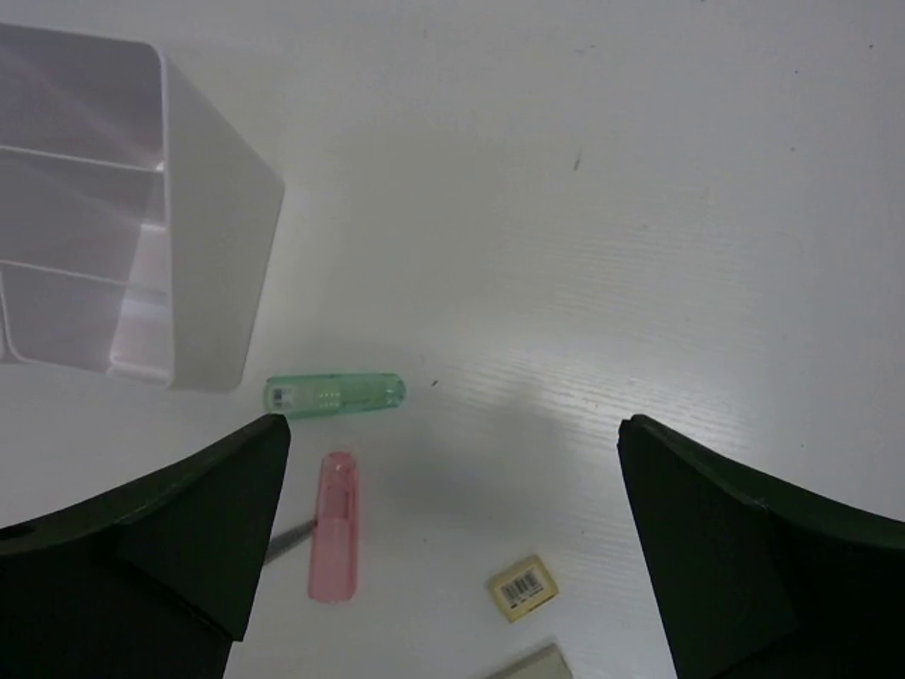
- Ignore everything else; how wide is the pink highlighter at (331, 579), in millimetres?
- ~25 millimetres
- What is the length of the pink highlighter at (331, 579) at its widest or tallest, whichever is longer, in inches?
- ~3.4 inches
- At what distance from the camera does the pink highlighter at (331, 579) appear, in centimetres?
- ~32.3 centimetres
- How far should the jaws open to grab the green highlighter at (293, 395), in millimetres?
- ~24 millimetres
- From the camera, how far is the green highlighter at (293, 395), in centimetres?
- ~33.2 centimetres
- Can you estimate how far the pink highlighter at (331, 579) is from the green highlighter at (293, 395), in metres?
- ~0.110 metres
